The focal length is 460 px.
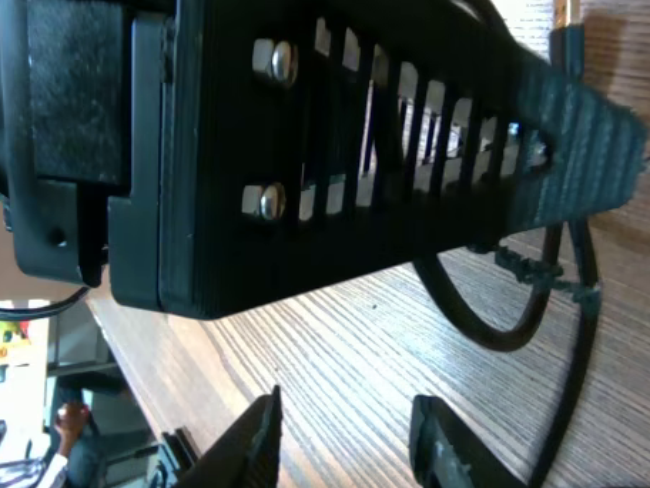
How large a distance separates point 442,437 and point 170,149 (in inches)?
2.45

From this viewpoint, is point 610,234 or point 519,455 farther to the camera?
point 519,455

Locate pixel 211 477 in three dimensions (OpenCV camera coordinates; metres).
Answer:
(-0.015, 0.031, 0.062)

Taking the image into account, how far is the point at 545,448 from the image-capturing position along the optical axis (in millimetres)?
176

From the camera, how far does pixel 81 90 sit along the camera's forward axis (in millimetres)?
72

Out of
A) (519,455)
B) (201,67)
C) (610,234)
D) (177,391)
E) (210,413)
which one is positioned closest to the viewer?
(201,67)

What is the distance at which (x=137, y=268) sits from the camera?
0.247 feet

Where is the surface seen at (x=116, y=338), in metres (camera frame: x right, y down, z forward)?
(-0.282, 0.129, 0.641)

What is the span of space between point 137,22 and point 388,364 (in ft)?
0.68

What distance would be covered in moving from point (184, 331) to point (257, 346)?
0.451 ft

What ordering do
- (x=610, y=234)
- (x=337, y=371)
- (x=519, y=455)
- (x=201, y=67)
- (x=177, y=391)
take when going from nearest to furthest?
(x=201, y=67), (x=610, y=234), (x=519, y=455), (x=337, y=371), (x=177, y=391)

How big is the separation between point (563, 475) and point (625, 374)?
0.158 feet

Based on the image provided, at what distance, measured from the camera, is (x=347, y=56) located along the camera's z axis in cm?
7.7

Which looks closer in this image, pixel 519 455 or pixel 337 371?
pixel 519 455

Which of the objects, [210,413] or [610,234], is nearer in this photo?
[610,234]

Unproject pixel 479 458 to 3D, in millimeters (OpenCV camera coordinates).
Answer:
(22, 31, 65)

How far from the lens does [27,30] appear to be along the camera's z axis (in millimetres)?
72

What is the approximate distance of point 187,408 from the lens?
0.45m

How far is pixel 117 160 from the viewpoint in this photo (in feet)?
0.24

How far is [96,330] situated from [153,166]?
220.9cm

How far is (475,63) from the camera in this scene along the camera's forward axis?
8.5cm

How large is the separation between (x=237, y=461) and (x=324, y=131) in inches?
2.11

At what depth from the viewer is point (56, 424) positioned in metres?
1.89
